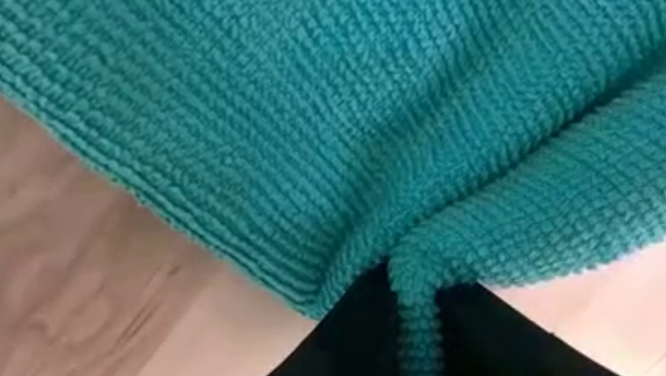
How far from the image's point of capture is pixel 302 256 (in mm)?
104

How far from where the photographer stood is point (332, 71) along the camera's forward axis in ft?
0.304

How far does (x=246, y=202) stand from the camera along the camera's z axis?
3.80 inches

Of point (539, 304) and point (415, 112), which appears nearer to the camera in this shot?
point (415, 112)

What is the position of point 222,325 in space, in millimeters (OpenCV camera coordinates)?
(-20, 25, 111)

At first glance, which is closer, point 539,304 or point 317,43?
point 317,43

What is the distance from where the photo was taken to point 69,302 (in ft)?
0.318

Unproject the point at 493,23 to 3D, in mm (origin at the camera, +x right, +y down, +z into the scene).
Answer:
(26, -27, 98)

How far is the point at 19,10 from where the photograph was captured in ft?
0.248

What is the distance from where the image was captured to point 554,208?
9.5cm

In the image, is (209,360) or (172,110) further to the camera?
(209,360)

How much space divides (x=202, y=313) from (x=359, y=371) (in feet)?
0.163

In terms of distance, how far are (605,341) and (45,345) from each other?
0.137 metres

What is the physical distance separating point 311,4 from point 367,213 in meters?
0.036

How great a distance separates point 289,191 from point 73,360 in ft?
0.156

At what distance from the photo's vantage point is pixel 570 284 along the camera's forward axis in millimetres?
141

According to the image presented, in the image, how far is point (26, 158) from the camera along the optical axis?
8.3cm
